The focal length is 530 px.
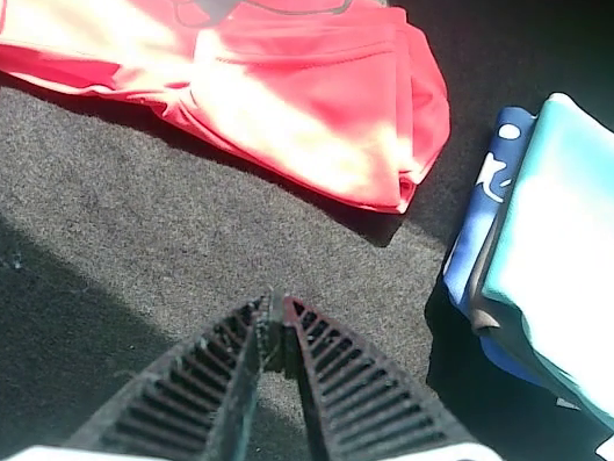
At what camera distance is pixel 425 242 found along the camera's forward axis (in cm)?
33.7

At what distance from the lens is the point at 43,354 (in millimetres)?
283

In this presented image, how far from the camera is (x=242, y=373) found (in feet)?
0.351

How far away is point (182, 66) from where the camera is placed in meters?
0.303

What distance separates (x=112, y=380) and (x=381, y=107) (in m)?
0.214

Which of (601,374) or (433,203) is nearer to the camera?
(601,374)

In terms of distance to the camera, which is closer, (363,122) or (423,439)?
(423,439)

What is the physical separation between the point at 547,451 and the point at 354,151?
8.74 inches

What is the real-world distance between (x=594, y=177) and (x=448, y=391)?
150mm

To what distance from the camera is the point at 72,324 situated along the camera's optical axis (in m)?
0.288

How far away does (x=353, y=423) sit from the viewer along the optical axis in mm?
90

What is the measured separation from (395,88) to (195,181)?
12.8 cm

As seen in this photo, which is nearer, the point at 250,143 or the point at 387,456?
the point at 387,456

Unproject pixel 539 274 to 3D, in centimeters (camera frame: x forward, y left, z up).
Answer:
(27.1, -11.8, -2.2)

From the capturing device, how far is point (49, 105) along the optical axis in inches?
11.77

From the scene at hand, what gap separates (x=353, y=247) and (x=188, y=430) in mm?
246

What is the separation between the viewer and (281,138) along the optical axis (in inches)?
12.17

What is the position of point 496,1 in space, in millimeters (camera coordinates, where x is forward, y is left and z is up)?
(367, -131, 158)

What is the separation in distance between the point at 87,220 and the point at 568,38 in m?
0.342

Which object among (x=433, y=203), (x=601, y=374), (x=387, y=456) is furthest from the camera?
(x=433, y=203)

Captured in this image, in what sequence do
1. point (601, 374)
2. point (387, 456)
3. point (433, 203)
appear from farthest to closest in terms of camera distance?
1. point (433, 203)
2. point (601, 374)
3. point (387, 456)

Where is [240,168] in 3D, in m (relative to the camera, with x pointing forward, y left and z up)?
(0.318, 0.040, 0.037)

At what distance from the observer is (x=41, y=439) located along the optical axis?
27.6cm
